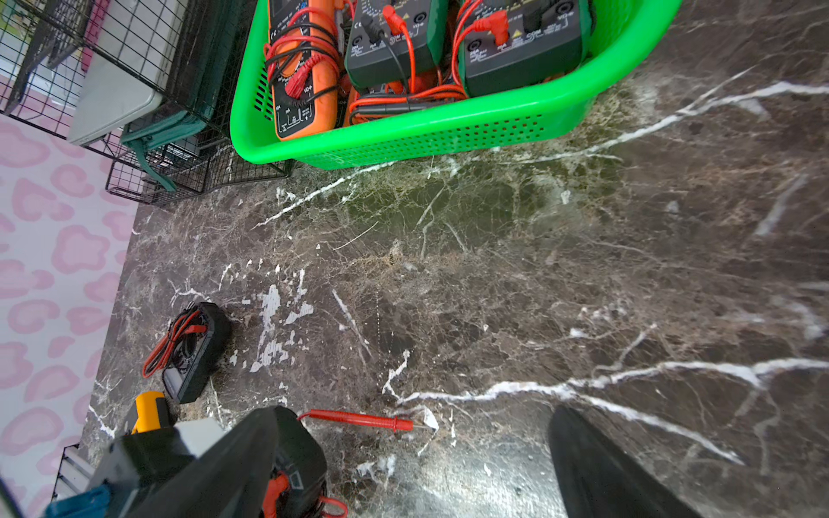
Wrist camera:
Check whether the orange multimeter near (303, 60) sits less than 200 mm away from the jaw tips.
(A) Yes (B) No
(B) No
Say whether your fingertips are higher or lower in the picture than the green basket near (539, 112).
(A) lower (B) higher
(A) lower
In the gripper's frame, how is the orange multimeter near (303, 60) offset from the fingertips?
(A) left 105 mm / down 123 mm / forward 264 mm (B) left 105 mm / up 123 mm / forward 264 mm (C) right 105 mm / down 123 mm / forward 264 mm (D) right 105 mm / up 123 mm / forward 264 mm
(B) left 105 mm / up 123 mm / forward 264 mm
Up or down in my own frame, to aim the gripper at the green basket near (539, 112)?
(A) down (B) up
(B) up
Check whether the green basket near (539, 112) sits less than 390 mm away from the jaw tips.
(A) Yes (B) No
(A) Yes
